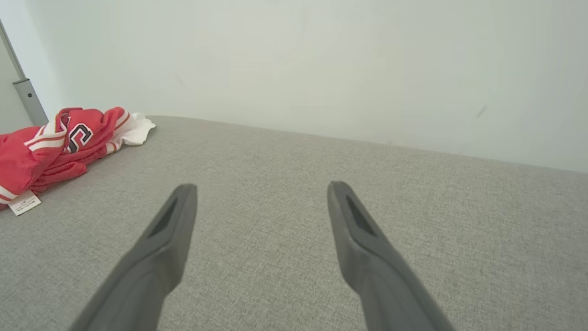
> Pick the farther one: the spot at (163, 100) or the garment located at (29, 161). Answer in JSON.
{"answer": "spot at (163, 100)"}
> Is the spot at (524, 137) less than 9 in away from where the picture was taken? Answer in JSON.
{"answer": false}
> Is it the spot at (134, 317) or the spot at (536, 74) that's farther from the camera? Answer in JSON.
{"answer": "spot at (536, 74)"}
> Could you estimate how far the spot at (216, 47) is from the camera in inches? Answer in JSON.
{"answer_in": 24.8}
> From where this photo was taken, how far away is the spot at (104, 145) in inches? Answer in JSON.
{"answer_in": 15.7}
